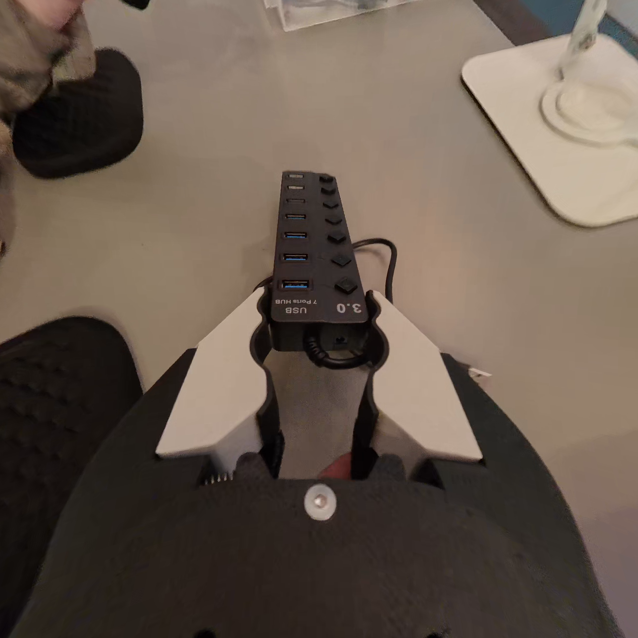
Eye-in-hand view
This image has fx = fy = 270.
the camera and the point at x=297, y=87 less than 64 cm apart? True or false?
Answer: true
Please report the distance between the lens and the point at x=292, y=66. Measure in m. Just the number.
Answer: 0.312
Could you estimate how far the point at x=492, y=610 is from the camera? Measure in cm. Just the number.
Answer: 3.8
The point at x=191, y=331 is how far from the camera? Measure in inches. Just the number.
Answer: 8.3
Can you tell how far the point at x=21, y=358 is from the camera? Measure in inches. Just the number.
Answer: 7.5
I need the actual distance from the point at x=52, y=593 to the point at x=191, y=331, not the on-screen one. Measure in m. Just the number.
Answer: 0.181
